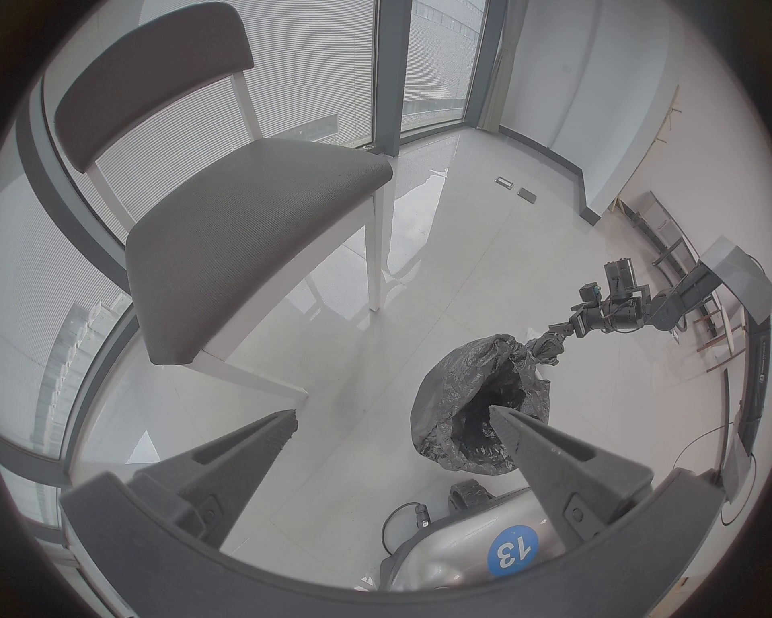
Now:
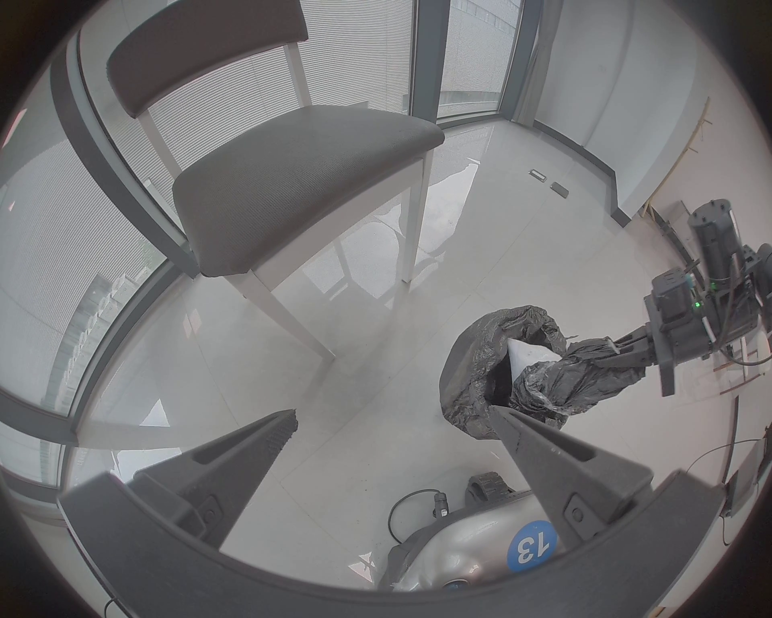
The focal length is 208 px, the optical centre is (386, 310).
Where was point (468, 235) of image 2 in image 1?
[436, 254]
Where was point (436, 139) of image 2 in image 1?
[385, 174]
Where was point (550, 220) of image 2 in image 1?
[519, 228]
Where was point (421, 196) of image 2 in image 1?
[378, 231]
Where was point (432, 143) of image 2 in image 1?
[380, 180]
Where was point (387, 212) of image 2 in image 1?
[351, 238]
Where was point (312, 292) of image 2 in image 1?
[280, 327]
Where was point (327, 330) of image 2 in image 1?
[298, 366]
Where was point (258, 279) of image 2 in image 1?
[209, 354]
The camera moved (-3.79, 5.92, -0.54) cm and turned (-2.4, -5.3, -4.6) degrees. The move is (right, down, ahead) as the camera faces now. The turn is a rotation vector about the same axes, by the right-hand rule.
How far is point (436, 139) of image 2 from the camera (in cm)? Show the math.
Match in image 1: (385, 174)
Lens distortion: too large to triangulate
Depth: about 25.0 cm
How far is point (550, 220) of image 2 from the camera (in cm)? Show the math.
Match in image 1: (519, 228)
Lens distortion: too large to triangulate
Depth: about 81.4 cm
